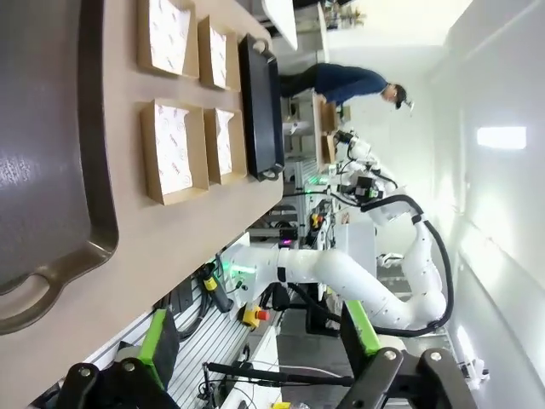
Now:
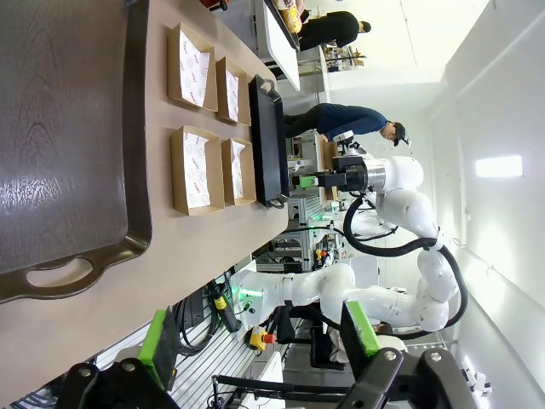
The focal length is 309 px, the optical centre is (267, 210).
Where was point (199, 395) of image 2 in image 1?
[191, 380]
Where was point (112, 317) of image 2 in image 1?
[80, 333]
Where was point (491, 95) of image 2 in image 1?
[496, 64]
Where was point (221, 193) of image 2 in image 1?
[205, 172]
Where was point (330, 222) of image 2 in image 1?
[327, 187]
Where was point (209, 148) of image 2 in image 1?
[190, 121]
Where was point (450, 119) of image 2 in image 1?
[451, 84]
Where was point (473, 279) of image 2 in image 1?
[471, 249]
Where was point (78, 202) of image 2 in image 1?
[25, 210]
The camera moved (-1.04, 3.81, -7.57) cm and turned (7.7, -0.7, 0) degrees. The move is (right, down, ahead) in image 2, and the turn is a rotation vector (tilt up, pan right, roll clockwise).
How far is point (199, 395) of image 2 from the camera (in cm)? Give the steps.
Same point in image 1: (191, 380)
Lens distortion: too large to triangulate
Depth ~ 72.8 cm
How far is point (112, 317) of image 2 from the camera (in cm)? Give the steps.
Same point in image 1: (80, 333)
Lens distortion: too large to triangulate
Depth ~ 33.3 cm
